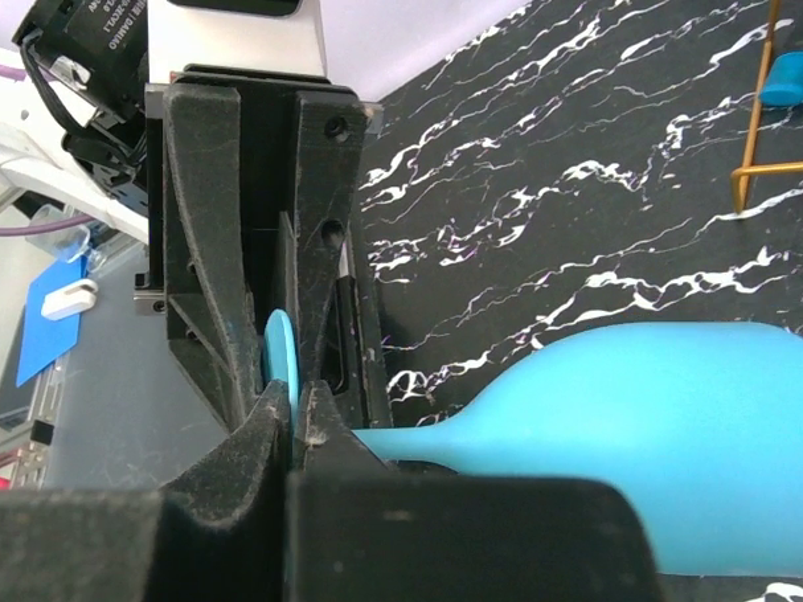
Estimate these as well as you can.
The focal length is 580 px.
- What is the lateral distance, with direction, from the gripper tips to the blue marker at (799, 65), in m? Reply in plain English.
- The left-right offset of the blue marker at (799, 65) with respect to the end effector is 0.326 meters to the right.
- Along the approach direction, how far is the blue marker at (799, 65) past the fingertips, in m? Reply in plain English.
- For the fingertips to be even with the blue marker at (799, 65), the arm must advance 0.287 meters.
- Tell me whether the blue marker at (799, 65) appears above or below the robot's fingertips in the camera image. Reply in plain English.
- The blue marker at (799, 65) appears above the robot's fingertips in the camera image.
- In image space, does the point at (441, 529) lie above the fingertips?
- No.
